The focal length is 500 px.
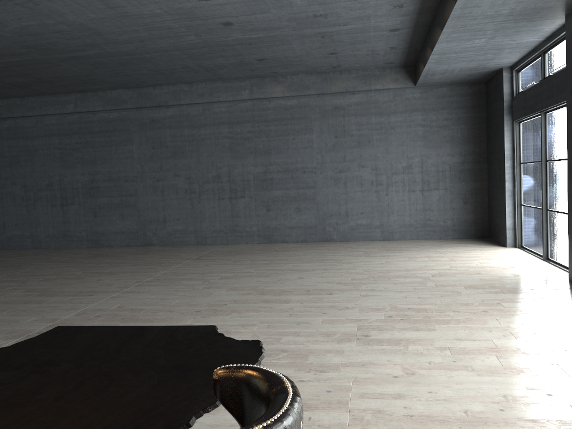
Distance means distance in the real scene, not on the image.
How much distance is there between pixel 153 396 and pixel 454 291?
591 cm

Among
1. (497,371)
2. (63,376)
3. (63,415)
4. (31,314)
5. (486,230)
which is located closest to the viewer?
(63,415)

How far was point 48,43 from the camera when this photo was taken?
9.01 meters

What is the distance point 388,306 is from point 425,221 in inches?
261

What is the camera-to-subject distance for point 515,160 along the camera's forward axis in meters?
10.4

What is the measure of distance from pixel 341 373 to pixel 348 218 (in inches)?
345

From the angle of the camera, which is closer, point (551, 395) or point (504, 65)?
point (551, 395)

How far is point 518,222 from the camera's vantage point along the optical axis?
10.4m

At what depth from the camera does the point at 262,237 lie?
43.4 feet

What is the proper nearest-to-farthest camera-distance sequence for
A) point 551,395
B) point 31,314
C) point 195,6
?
point 551,395 → point 31,314 → point 195,6

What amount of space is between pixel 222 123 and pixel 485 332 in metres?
9.62

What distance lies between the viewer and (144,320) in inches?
242

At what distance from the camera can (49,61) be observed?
10252mm

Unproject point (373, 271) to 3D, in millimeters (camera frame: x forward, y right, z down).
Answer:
(8681, 1542, 1081)

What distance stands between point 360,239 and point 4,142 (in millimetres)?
10556

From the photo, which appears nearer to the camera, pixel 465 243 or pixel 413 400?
pixel 413 400

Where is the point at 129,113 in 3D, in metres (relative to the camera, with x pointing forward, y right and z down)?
(13.64, -4.30, -2.64)

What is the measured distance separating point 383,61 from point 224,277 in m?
6.41

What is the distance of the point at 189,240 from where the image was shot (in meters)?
13.6

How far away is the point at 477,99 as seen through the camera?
12087 mm

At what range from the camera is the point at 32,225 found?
14.4 metres

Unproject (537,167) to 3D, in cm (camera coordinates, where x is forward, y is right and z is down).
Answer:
(932, 474, -78)

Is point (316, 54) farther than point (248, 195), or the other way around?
point (248, 195)
